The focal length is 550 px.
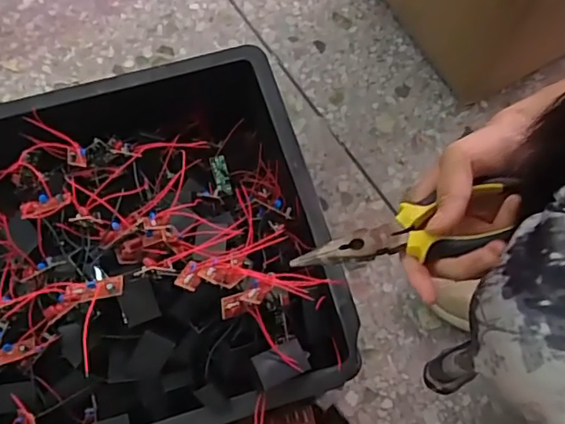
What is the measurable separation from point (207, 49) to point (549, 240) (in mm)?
626

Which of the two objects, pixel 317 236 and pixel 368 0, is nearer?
pixel 317 236

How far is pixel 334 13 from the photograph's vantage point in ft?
2.685

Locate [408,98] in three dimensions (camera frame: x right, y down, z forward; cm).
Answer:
(17.5, -15.9, 76.6)

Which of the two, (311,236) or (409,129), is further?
(409,129)

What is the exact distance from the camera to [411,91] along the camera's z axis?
2.524 ft

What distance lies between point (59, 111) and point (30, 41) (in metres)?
0.304

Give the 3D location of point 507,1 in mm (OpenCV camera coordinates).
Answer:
(243, -227, 592)

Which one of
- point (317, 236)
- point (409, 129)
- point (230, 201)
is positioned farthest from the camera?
point (409, 129)

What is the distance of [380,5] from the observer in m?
0.824

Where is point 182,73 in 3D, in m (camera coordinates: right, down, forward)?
(-0.104, -0.144, 0.571)

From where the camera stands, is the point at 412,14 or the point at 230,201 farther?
the point at 412,14

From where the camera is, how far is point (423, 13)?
737 mm

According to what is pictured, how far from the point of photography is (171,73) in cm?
56.9

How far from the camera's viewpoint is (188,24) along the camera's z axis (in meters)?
0.805

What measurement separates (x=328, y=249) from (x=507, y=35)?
410 millimetres

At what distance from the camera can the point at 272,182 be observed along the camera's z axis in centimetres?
61.2

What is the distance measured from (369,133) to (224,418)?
428mm

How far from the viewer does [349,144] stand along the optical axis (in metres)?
0.738

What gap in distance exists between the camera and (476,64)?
2.276 feet

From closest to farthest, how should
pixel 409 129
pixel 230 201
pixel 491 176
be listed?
1. pixel 491 176
2. pixel 230 201
3. pixel 409 129

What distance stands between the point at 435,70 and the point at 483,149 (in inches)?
17.44

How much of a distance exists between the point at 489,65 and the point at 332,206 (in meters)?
0.262
